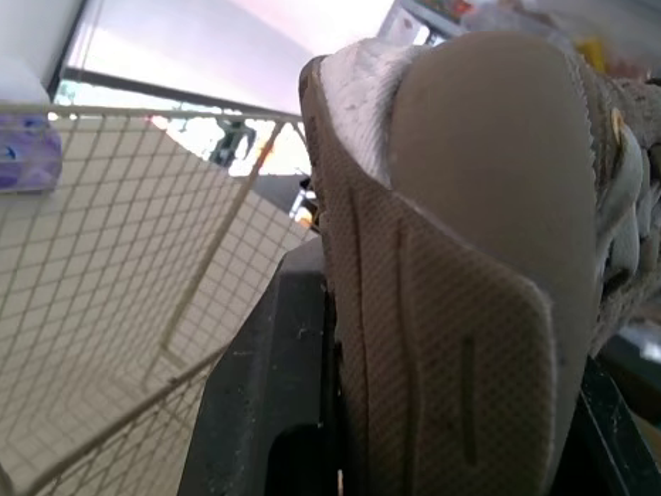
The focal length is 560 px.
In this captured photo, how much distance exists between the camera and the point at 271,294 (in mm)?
75

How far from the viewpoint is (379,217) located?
0.191 ft

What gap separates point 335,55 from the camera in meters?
0.072

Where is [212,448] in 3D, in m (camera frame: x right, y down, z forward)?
(-0.012, 0.021, 0.060)

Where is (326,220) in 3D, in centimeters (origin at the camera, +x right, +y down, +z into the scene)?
(0.0, -0.3, 6.3)

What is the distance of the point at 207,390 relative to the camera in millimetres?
65

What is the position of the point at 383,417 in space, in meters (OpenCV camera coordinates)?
(0.006, 0.017, 0.059)

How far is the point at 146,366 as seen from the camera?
38.0 centimetres

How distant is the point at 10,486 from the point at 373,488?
9.1 cm

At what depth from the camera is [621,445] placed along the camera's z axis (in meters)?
0.063

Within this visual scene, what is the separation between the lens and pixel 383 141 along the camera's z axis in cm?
6.2

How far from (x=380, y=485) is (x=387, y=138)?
0.038 metres

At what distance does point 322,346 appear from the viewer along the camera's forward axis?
0.066 metres

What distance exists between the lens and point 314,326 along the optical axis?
0.223 ft
